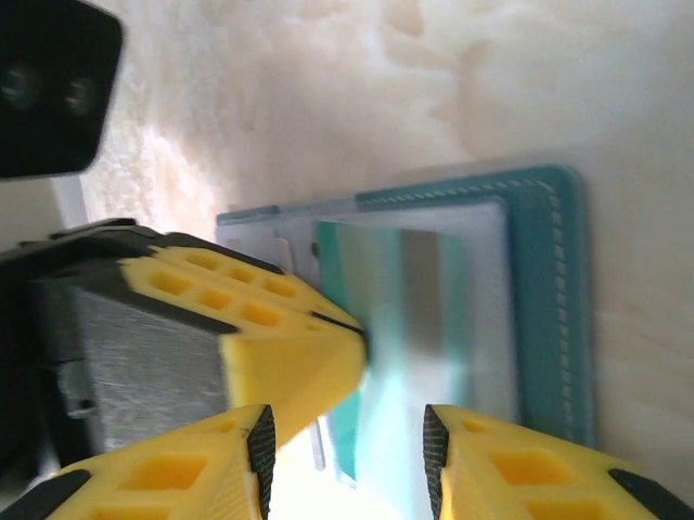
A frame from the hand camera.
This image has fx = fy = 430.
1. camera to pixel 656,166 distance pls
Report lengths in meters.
0.066 metres
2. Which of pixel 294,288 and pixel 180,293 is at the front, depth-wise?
pixel 180,293
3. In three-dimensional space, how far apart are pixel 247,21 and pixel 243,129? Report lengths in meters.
0.039 metres
